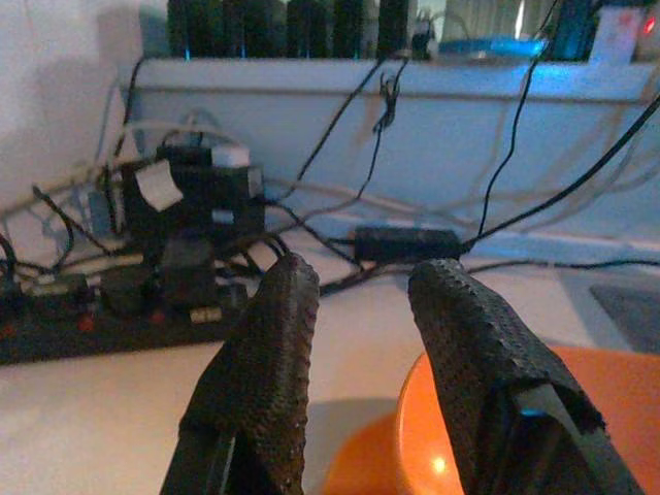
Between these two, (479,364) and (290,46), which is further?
(290,46)

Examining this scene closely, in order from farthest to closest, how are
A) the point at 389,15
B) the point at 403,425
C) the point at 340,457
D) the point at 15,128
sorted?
the point at 389,15, the point at 15,128, the point at 340,457, the point at 403,425

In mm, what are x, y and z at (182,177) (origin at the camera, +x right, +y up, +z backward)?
(-185, 84, -496)

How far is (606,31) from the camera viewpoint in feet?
1.575

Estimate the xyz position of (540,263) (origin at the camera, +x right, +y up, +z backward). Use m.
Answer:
(0.258, -0.020, -0.517)

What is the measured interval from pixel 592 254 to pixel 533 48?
26.1cm

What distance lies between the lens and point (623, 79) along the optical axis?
0.436 meters

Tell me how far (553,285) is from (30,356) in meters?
0.513

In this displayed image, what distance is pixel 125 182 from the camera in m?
0.503

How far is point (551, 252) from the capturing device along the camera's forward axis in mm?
521

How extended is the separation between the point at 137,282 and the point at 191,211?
0.173m

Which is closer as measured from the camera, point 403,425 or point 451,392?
point 451,392

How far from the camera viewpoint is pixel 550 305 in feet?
1.417

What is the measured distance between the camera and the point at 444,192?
538 mm

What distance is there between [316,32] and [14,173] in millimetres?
414

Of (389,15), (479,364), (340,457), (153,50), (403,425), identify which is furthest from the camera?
(153,50)

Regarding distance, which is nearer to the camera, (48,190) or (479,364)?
(479,364)

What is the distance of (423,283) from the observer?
0.096 m

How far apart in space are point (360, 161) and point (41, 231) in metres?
0.410

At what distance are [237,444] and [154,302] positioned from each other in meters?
0.329

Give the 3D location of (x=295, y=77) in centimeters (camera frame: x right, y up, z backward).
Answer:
(-5.1, 21.8, -52.8)

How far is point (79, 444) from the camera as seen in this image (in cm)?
24.9

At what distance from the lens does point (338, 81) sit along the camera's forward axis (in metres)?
0.510
